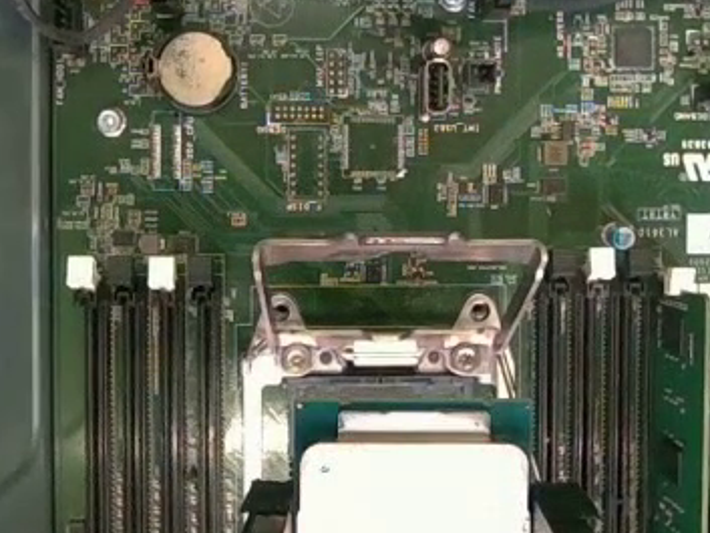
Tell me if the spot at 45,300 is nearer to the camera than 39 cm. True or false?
true
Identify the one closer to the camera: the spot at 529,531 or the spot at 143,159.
the spot at 529,531
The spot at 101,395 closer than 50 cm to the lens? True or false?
true
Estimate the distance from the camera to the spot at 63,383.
about 22.5 cm
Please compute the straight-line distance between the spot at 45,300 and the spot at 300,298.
about 7.0 cm
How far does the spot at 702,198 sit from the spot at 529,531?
about 12.8 cm
